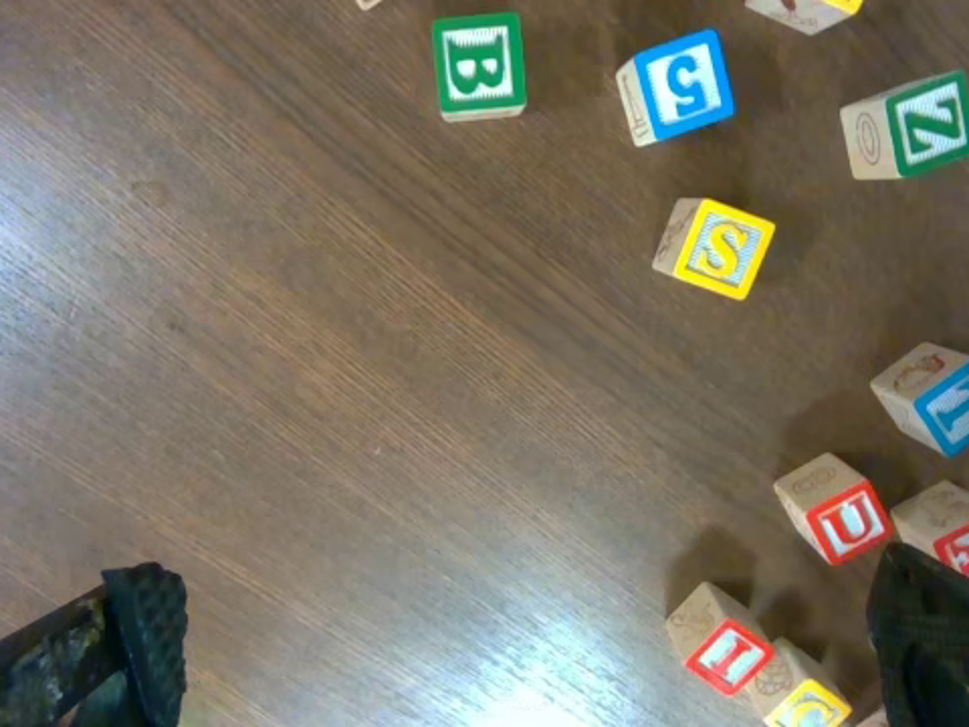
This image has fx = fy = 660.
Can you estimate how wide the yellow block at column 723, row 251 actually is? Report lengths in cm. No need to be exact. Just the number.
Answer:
3
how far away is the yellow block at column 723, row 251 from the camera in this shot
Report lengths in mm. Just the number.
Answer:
241
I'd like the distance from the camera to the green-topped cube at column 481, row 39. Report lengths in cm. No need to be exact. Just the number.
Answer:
22
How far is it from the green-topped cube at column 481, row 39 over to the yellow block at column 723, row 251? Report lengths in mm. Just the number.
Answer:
113
